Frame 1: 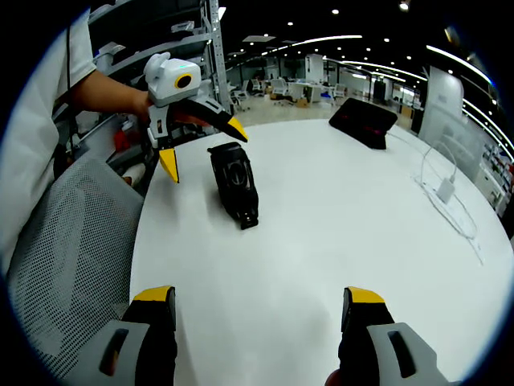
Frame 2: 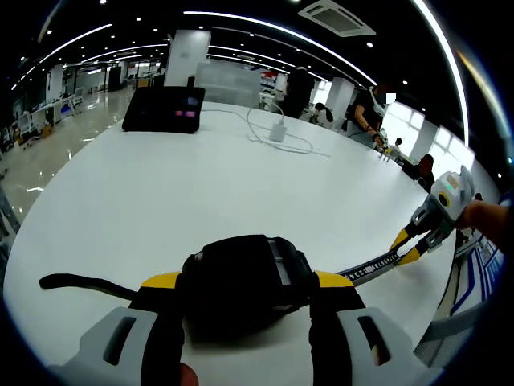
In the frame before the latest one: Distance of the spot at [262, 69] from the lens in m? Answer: 4.220
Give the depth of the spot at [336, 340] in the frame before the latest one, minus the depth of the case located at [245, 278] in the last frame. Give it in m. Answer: 0.032
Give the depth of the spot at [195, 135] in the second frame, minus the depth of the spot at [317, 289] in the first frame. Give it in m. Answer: 0.270
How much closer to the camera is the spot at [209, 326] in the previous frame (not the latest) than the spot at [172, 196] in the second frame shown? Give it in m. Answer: 0.097
